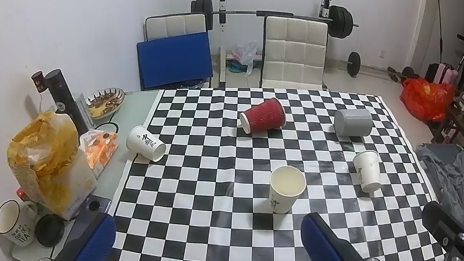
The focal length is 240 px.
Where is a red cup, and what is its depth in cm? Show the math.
Location: (263, 114)
Edge pixels: (258, 104), (264, 131)
Size in pixels = sqrt((264 - 258)**2 + (131 - 104)**2) = 28 px
True size ~ 7.4 cm
Distance = focal length * true size / size in pixels = 240 * 7.4 / 28 = 63.4 cm
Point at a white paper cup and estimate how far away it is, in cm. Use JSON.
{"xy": [286, 188], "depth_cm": 43.0}
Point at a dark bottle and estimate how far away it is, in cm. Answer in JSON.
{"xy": [66, 100], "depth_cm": 54.1}
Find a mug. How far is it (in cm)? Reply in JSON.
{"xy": [13, 223], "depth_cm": 41.0}
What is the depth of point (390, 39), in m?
2.014
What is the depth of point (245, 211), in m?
0.489
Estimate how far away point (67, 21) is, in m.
0.639
